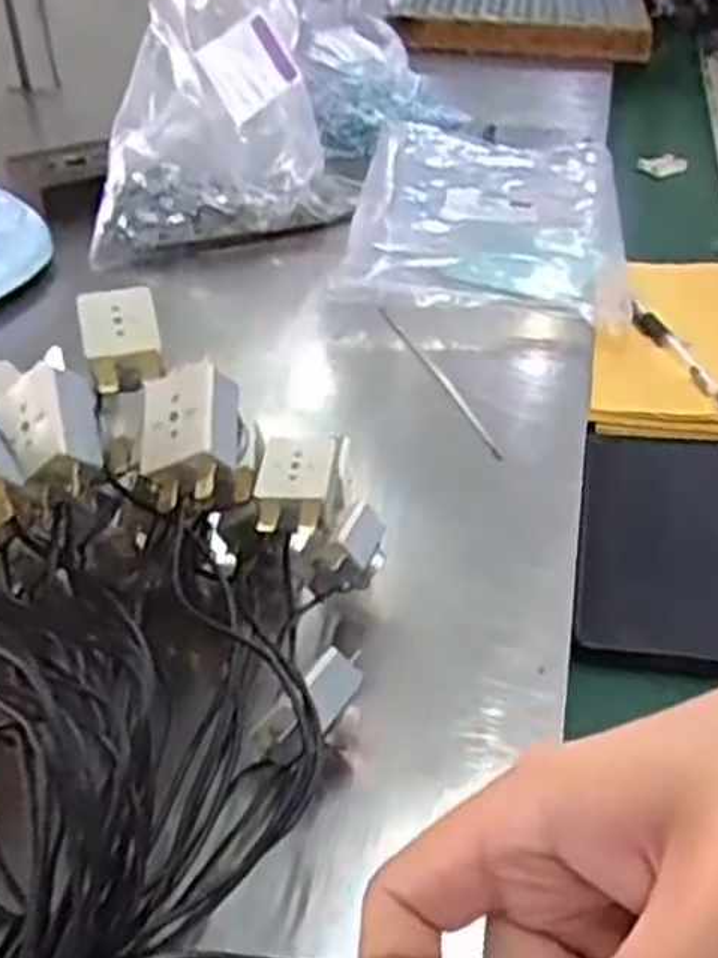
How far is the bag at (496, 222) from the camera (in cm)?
72.7
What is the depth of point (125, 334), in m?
0.369
